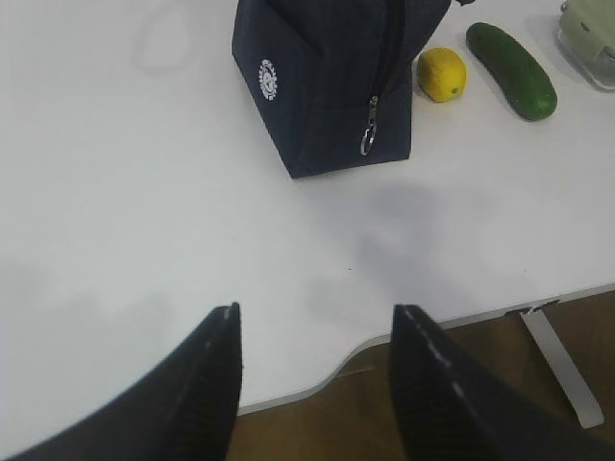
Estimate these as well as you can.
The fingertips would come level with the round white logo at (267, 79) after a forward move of 314 mm.
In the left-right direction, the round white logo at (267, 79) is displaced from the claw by 38 mm to the left.
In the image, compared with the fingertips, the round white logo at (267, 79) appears higher.
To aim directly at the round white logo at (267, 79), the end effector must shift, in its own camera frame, up.
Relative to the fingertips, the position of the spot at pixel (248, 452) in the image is lower.
